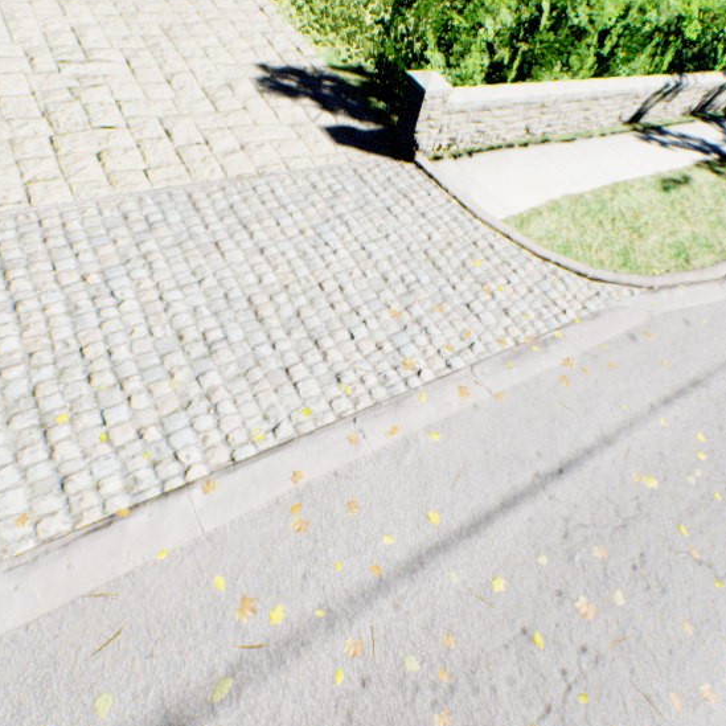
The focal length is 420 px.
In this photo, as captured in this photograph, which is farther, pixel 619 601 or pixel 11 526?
pixel 619 601

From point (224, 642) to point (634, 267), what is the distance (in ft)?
20.0

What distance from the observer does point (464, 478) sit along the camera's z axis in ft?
11.4

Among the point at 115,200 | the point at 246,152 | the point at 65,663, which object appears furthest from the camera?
the point at 246,152

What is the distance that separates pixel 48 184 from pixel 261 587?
450 centimetres

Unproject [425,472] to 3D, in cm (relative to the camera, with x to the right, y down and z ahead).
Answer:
(52, 91, 343)

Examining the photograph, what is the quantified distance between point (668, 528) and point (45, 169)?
6.98m

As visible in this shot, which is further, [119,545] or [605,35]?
[605,35]

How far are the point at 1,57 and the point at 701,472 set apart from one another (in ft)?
30.5

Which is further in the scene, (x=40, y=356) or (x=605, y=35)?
(x=605, y=35)

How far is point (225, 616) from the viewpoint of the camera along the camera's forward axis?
265 centimetres

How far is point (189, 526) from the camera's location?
9.53 ft

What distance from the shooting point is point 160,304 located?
12.6ft

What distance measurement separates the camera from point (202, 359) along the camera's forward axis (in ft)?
11.8

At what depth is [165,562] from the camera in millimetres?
2765

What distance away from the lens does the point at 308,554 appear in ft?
9.64

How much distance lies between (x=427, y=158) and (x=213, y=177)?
2938mm

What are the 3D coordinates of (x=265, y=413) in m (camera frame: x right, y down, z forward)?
(-0.79, 0.42, 3.46)

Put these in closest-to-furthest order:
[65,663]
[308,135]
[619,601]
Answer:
[65,663] < [619,601] < [308,135]

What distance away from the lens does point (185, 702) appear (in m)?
2.39

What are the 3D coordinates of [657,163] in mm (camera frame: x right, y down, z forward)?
(5239, -3522, 7456)

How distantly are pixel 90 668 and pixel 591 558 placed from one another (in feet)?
11.5

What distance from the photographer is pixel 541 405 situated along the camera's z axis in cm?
404
